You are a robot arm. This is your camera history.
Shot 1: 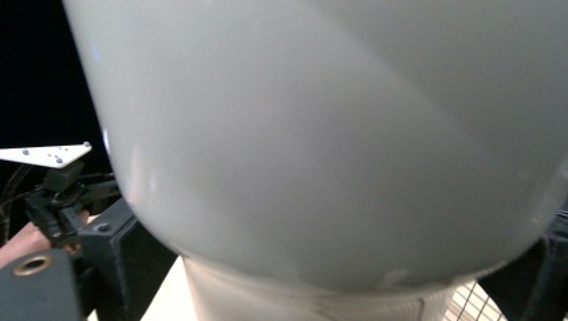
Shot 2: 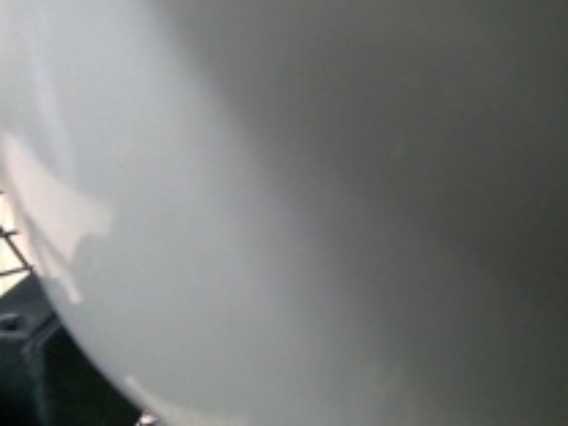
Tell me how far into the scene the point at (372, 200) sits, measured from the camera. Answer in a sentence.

It's 4.8 centimeters away.

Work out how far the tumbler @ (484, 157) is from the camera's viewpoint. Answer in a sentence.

I'd estimate 4.5 centimeters.

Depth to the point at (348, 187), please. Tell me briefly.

Somewhere near 4.8 centimeters.

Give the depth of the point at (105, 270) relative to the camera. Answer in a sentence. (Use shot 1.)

I'd estimate 6.6 centimeters.

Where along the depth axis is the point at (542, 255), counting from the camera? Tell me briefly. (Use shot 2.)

Close to 4.7 centimeters.

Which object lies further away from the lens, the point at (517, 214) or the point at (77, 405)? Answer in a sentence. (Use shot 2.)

The point at (77, 405) is more distant.

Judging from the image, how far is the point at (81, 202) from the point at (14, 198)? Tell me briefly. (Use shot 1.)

Looks like 6.3 centimeters.

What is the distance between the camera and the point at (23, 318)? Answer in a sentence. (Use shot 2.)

That's 7.5 centimeters.

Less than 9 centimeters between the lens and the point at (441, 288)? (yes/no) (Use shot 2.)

Yes.

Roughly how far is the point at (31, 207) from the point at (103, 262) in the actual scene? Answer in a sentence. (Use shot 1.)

It comes to 36.3 centimeters.

